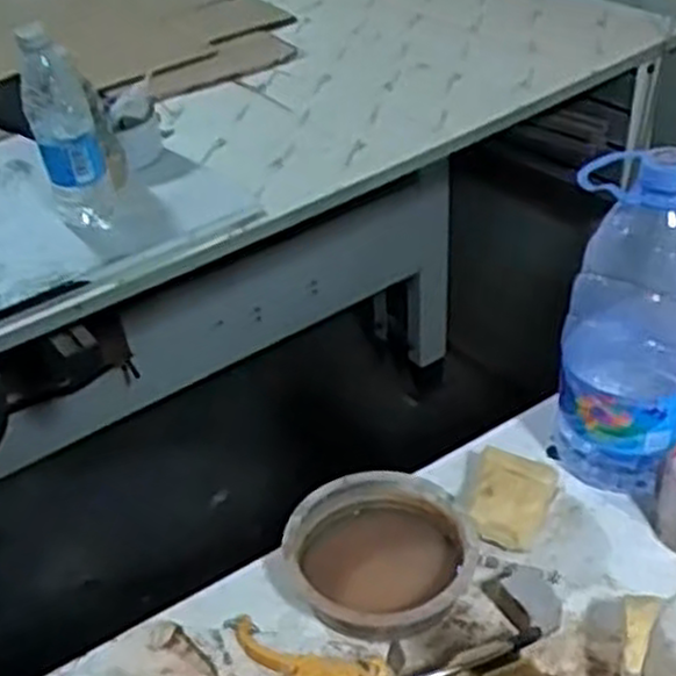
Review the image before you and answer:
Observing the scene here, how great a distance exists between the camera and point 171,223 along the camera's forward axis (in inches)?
38.23

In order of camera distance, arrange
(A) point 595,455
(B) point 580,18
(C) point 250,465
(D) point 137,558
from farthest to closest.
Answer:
(C) point 250,465 > (D) point 137,558 > (B) point 580,18 > (A) point 595,455

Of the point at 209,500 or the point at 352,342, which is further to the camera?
the point at 352,342

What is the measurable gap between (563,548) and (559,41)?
34.52 inches

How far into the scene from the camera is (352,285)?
5.749 feet

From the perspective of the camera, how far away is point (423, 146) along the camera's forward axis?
1137mm

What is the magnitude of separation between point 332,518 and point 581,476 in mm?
198

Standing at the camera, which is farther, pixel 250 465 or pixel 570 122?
pixel 250 465

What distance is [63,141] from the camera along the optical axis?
3.030 feet

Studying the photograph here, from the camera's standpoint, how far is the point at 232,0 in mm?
1550

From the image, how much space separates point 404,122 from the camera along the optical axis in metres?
1.163

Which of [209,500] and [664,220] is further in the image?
[209,500]

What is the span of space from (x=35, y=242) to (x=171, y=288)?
1.451 ft

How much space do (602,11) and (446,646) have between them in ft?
3.598

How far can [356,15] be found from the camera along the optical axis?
1443mm

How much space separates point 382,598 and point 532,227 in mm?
1389

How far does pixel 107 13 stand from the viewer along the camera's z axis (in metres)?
1.535

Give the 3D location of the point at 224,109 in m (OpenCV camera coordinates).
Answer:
(-0.147, -0.296, 1.203)

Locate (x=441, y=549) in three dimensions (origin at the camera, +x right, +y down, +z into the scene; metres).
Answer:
(0.073, 0.149, 0.644)

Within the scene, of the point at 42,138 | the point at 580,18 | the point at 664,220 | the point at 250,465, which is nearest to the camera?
the point at 664,220

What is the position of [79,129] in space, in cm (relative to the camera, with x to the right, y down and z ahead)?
(-26.3, -21.2, 93.6)

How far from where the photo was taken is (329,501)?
2.135ft

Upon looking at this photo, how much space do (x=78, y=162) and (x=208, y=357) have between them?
65.0 centimetres
